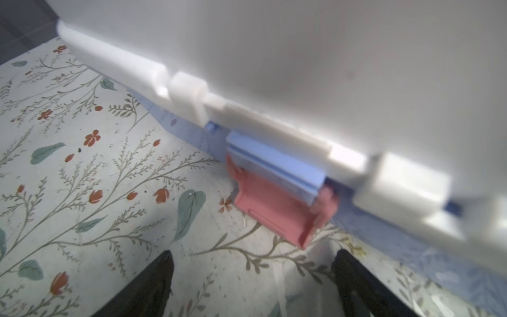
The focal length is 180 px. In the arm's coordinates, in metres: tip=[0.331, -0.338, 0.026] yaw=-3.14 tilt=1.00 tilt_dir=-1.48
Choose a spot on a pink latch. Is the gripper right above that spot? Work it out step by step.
Pink latch: pixel (296, 230)
Where the gripper would land: (255, 262)
Error right in the picture ≈ 0.025 m
Error up in the picture ≈ 0.014 m
Picture right, in the arm's axes = (cos(yaw), sin(yaw)) = (cos(-3.14), sin(-3.14)) = (-1.000, -0.002)
Picture up, in the arm's axes = (-sin(yaw), cos(yaw)) = (0.002, -1.000)
Move = error right * picture right + error up * picture up = 0.025 * (-1.000, -0.002) + 0.014 * (0.002, -1.000) = (-0.025, -0.014) m
New position = tip + move = (0.331, -0.338) + (-0.025, -0.014) = (0.306, -0.352) m
Distance to move = sqrt((-0.025)^2 + (-0.014)^2) = 0.029 m
Lined up (within 0.02 m)? 0.029 >= 0.02, so no
